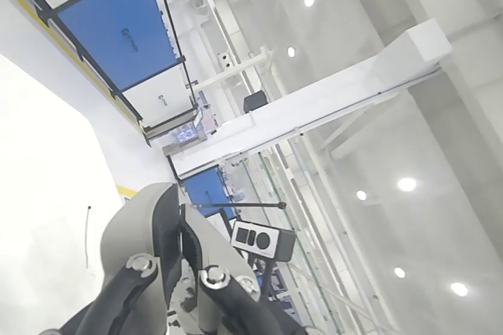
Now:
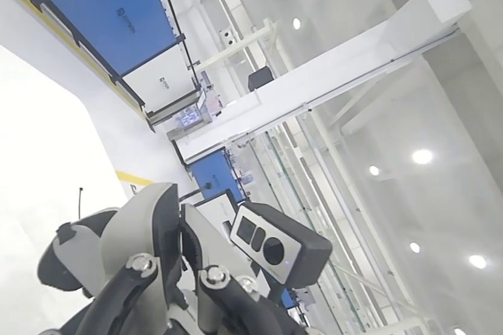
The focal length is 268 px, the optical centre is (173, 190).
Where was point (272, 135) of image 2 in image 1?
[264, 156]
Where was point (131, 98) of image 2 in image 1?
[129, 112]
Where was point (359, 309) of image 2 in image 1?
[345, 333]
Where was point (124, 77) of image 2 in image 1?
[124, 92]
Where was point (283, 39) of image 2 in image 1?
[278, 65]
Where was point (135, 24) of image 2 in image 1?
[138, 43]
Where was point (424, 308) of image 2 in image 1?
[408, 334]
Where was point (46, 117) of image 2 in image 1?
[54, 134]
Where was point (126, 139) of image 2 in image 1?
[122, 153]
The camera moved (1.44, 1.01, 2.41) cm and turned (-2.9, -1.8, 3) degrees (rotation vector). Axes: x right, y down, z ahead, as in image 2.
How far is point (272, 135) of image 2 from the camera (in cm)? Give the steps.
In image 1: (264, 156)
Lens distortion: small
Without the rotation = (264, 156) rotated by (2.9, 1.8, -3) degrees = (272, 137)
Shift in y = 137 - 135 = 2 px, too small to triangulate
Estimated depth ~ 441.5 cm
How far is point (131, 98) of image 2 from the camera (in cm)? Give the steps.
In image 1: (129, 112)
Lens distortion: small
Without the rotation = (129, 112) rotated by (2.9, 1.8, -3) degrees = (133, 100)
Shift in x = 133 - 131 = 2 px, too small to triangulate
Estimated depth ~ 271.7 cm
